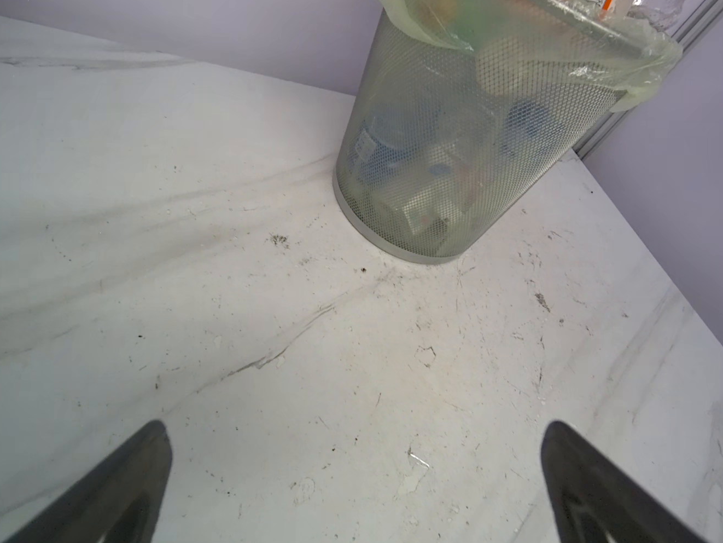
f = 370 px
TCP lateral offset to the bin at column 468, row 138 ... right 10.0 centimetres
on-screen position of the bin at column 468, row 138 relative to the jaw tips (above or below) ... above
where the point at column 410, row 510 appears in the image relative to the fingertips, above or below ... below
